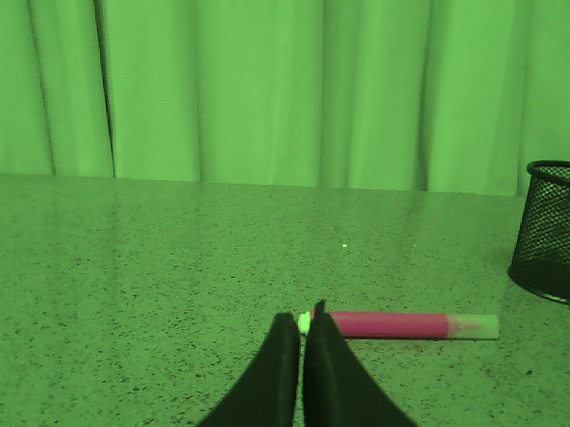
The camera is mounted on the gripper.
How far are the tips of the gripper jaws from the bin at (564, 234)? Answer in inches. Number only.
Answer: 12.5
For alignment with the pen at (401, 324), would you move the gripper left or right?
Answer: right
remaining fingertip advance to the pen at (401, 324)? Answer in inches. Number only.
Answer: 6.5
